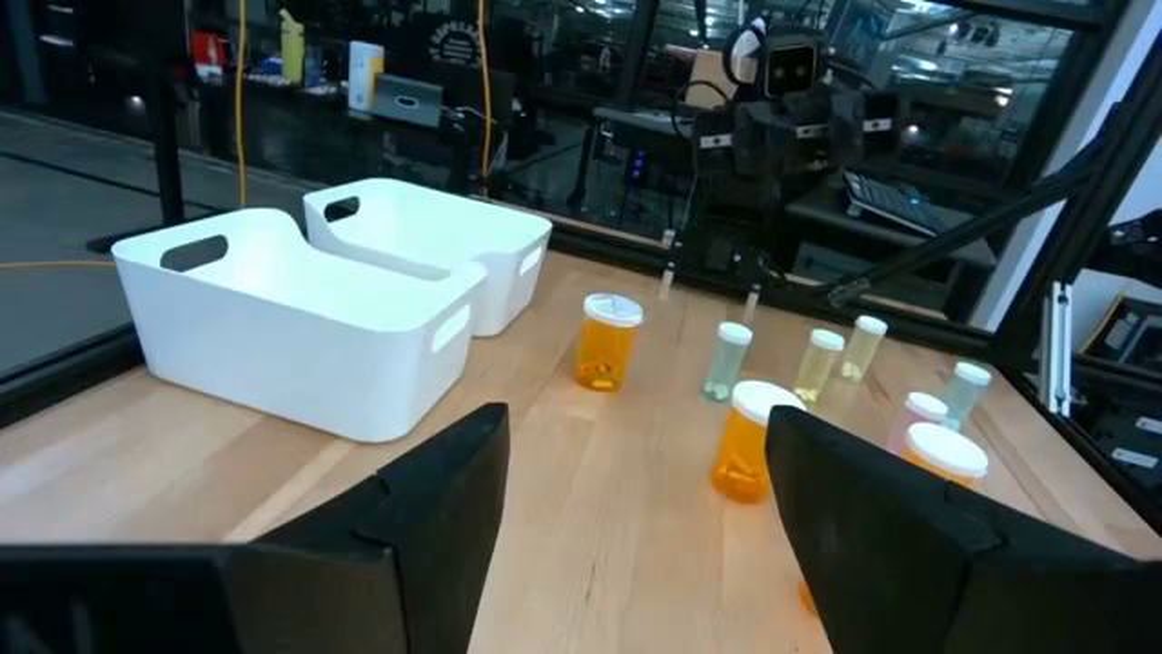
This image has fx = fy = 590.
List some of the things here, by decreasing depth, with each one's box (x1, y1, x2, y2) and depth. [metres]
- white plastic bin: [303, 178, 552, 336]; 0.610 m
- yellow vial: [841, 316, 888, 382]; 0.549 m
- yellow vial: [793, 329, 844, 409]; 0.501 m
- green vial: [703, 322, 753, 401]; 0.459 m
- yellow vial: [574, 294, 643, 392]; 0.439 m
- pink vial: [886, 392, 948, 454]; 0.410 m
- white plastic bin: [113, 209, 485, 441]; 0.328 m

